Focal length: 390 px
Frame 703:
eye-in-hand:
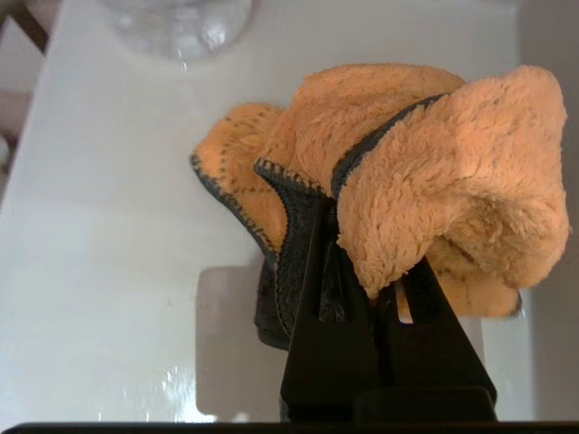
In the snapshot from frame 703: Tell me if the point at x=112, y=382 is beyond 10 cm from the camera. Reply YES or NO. YES.
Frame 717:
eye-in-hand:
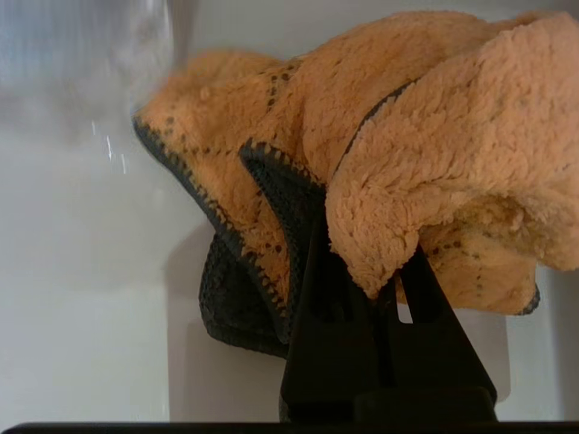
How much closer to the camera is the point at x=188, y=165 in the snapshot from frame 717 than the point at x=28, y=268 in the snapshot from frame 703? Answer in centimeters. 5.2 cm.
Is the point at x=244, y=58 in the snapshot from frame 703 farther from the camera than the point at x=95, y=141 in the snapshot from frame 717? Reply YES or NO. YES.
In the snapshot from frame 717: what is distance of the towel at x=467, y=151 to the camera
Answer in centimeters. 7.2 cm.
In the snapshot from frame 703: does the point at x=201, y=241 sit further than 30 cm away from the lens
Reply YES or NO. NO.
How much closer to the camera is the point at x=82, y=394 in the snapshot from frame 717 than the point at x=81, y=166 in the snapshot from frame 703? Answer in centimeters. 4.3 cm.
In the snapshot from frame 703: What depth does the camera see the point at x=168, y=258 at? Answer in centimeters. 17.0 cm.
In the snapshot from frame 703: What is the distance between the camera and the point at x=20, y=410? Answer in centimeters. 15.1 cm.
